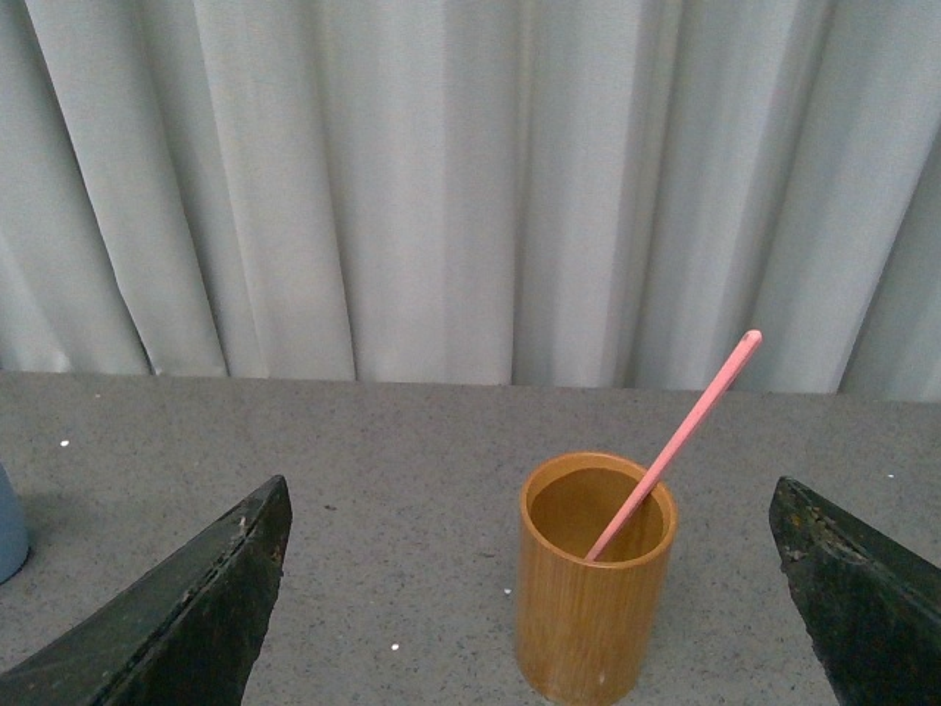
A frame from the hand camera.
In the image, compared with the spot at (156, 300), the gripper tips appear lower.
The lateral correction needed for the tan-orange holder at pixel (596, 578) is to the right.
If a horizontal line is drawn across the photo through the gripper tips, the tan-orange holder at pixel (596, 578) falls below it.
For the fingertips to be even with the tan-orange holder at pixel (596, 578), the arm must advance 11.6 cm.
